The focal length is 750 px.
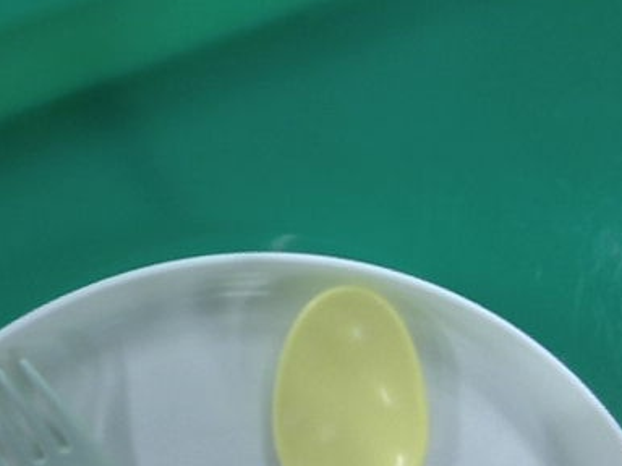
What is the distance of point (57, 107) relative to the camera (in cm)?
16.5

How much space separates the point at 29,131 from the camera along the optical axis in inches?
6.51

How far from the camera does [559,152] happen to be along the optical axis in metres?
0.177

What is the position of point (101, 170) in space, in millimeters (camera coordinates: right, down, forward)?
(-47, -14, 168)

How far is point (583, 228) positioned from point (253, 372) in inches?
3.32

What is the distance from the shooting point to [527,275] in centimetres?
17.9

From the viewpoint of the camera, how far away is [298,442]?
6.66 inches

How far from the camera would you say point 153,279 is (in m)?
0.161

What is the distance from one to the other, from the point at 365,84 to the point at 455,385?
0.237 feet

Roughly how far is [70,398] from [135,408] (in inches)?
0.57

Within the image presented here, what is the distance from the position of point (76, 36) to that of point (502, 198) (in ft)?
0.334

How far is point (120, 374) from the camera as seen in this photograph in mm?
168

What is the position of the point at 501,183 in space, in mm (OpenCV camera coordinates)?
(44, -12, 177)

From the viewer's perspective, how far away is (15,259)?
0.169 meters

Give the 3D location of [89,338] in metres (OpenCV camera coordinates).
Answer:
(-0.048, 0.023, 0.164)

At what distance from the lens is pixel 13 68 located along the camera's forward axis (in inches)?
6.05

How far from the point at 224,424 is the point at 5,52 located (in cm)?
9.3

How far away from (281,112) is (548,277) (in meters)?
0.074
